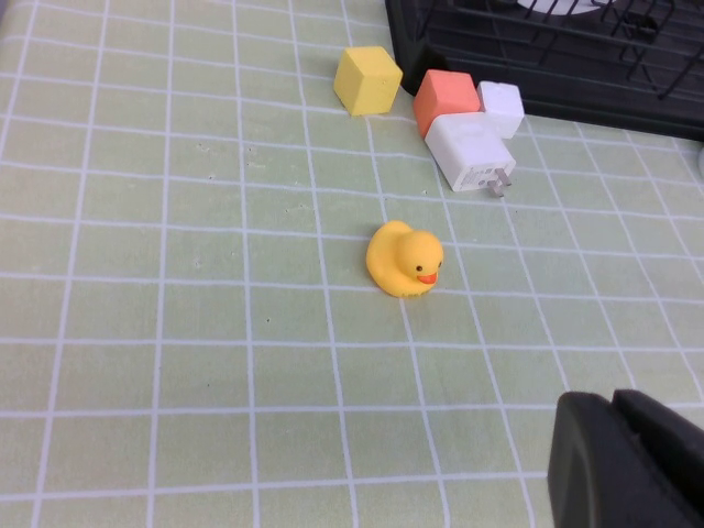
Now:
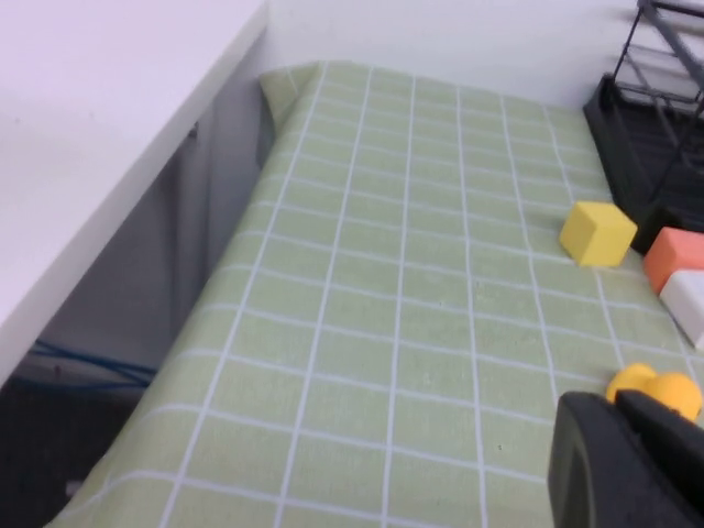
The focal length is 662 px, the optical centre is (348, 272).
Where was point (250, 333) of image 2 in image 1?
out of view
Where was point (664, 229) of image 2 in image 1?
[429, 71]
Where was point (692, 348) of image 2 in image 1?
[449, 191]
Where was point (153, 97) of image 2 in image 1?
out of view
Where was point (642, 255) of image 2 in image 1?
[413, 97]
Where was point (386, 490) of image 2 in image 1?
[157, 383]
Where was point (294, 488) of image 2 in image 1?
[61, 401]
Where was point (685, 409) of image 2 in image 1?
[427, 264]
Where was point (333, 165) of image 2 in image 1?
[83, 16]
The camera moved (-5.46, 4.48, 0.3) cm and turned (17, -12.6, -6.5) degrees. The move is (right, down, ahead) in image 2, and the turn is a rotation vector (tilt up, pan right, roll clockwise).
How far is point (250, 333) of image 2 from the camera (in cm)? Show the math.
Same point in image 1: out of view, so can't triangulate
Depth by eye ≈ 39.6 cm
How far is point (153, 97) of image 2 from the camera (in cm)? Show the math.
Same point in image 1: out of view, so can't triangulate
Depth by eye ≈ 59.1 cm
